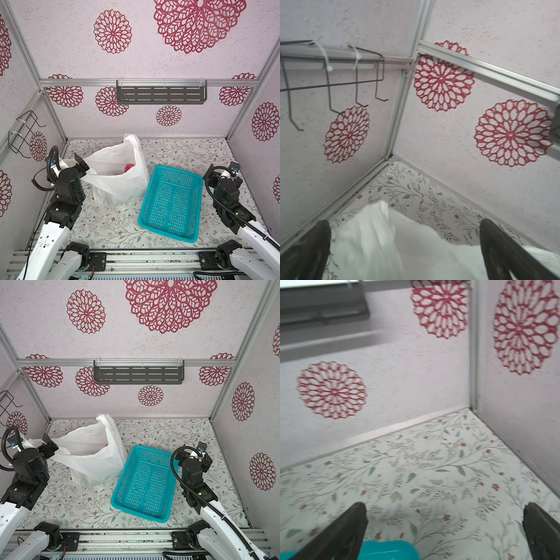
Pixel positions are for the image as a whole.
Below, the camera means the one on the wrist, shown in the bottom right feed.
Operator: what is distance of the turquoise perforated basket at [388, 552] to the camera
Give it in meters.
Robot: About 0.223 m.
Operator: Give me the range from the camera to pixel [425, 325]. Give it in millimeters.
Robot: About 494 mm.
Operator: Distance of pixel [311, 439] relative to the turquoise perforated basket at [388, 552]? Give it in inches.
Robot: About 19.0 in apart.
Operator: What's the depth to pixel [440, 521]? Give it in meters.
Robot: It's 0.332 m away.
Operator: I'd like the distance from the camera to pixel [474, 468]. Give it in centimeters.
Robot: About 40.7 cm from the camera.
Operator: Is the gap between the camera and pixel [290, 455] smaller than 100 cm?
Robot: Yes.
